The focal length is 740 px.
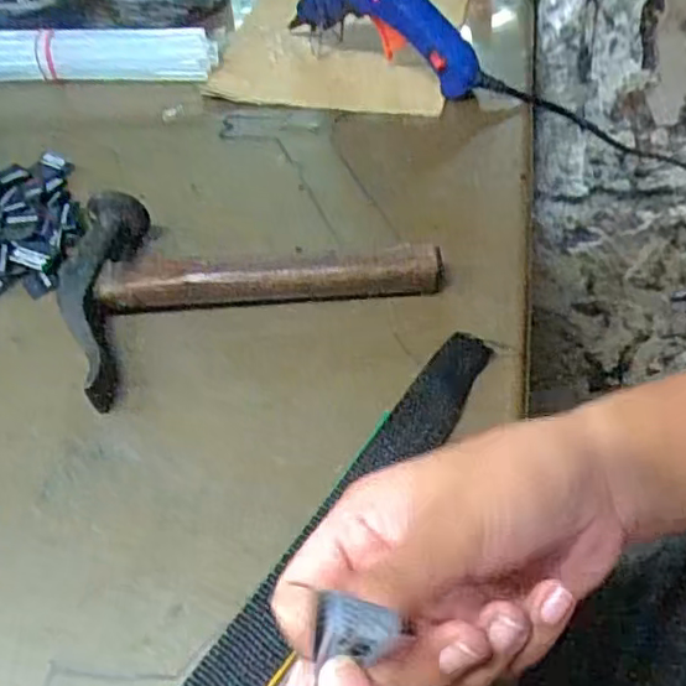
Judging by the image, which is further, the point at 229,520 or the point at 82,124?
the point at 82,124

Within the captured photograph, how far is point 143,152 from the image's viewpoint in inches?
18.30

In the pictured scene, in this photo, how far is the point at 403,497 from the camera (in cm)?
22.9

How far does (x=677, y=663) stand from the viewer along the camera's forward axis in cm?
36.5

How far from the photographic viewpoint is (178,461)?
32.5 centimetres

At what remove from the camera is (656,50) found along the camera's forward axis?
0.460 m

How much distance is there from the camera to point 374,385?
1.117ft

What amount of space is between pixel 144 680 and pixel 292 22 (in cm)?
43.1

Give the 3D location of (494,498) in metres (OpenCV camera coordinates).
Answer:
(0.044, 0.045, 0.213)

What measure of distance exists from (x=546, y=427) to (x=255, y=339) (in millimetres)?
170

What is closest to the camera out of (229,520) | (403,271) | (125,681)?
(125,681)

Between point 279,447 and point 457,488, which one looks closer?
point 457,488

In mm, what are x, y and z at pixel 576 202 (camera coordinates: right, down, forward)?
(185, -111, 582)

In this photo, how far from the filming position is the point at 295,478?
1.027ft

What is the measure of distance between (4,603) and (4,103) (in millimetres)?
354

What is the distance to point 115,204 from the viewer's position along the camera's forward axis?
387 mm

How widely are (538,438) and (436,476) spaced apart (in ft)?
0.112

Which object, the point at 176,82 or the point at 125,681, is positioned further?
the point at 176,82

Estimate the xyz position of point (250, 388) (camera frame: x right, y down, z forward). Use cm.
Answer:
(-4.3, 2.1, 34.8)

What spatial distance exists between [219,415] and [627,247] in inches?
15.77

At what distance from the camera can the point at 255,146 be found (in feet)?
1.504

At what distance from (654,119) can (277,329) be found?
312 mm

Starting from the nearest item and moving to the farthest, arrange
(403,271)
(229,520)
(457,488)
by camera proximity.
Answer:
(457,488) → (229,520) → (403,271)
